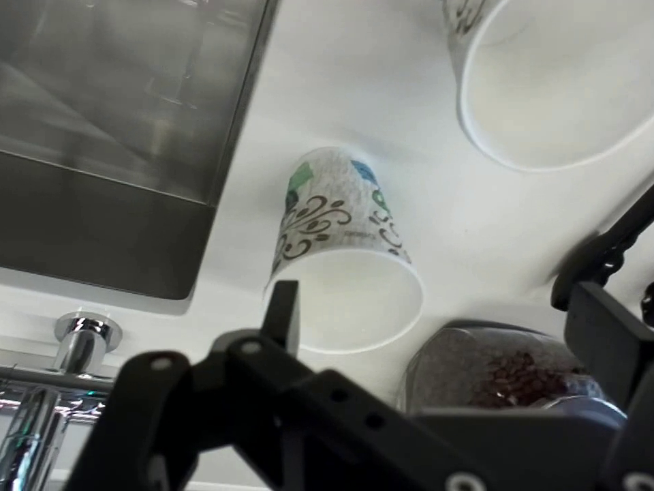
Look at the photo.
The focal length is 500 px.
the surface at (81, 272) vs the surface at (274, 91) closest	the surface at (274, 91)
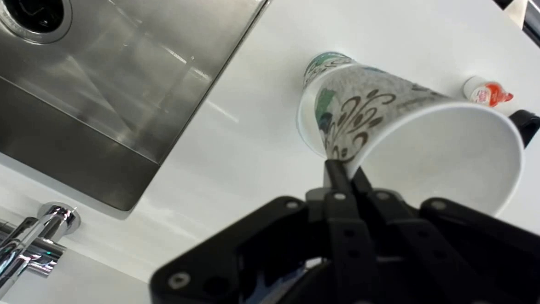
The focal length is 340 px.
the surface at (179, 159) vs the surface at (77, 137) closest	the surface at (179, 159)
